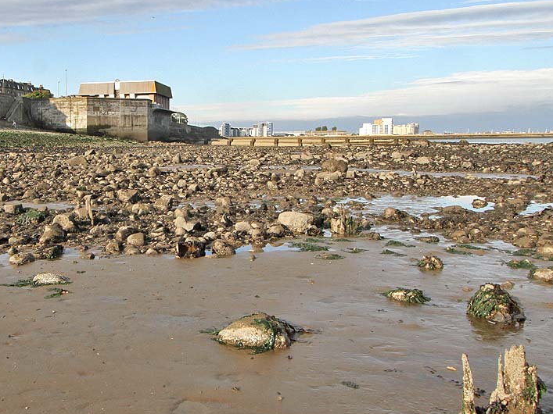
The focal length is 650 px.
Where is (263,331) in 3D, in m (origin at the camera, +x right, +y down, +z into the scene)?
(-0.12, 1.01, 5.28)

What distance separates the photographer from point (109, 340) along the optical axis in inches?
203

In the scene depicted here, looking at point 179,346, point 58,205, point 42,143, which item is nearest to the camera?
point 179,346

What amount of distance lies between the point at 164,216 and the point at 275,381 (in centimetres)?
711

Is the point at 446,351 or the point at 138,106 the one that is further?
the point at 138,106

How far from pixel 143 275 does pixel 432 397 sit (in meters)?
3.84

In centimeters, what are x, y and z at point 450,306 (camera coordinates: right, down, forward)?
(169, 101, 687)

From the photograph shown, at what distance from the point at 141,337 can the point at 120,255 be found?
3.17m

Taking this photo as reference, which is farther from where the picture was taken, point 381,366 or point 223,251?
point 223,251

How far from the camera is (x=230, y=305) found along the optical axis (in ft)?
21.2

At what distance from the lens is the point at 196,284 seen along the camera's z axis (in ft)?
23.4

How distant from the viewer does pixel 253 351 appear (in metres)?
5.16

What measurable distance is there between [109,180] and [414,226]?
8.04 m

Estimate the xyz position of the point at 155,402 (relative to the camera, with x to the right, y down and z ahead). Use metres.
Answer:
(-0.79, 1.27, 4.11)

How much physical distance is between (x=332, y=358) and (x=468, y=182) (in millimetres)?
17410

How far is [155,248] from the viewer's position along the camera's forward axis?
8606 millimetres

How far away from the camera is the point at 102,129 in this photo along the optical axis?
1961 inches

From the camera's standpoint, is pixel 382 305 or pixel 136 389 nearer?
pixel 136 389

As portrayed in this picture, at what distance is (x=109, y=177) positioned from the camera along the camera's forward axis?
56.2ft

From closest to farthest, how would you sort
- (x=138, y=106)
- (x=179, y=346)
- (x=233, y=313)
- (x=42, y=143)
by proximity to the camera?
(x=179, y=346) → (x=233, y=313) → (x=42, y=143) → (x=138, y=106)

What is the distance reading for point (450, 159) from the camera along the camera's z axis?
31208 millimetres

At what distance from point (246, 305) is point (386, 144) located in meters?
40.8

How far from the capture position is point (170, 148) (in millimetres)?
42121
